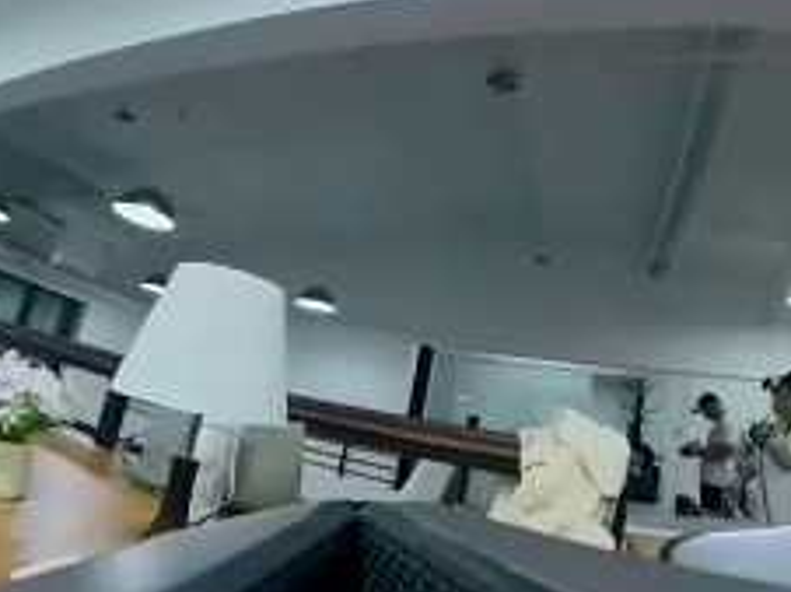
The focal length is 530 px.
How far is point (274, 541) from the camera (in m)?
0.092
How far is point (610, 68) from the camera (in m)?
2.868
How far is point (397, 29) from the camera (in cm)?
161.0
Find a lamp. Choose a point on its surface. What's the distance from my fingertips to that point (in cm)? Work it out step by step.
Where the fingertips would meet: at (409, 485), depth ≈ 11.0 cm
Lamp: at (208, 355), depth ≈ 54.2 cm
Forward = object depth - fingertip depth = 54.2 - 11.0 = 43.2 cm
Right of the fingertips ≈ -18.3 cm
Down from the fingertips ≈ 6.7 cm
Distance = √(forward² + right² + down²) = √(43.2² + (-18.3)² + 6.7²) = 47.4 cm
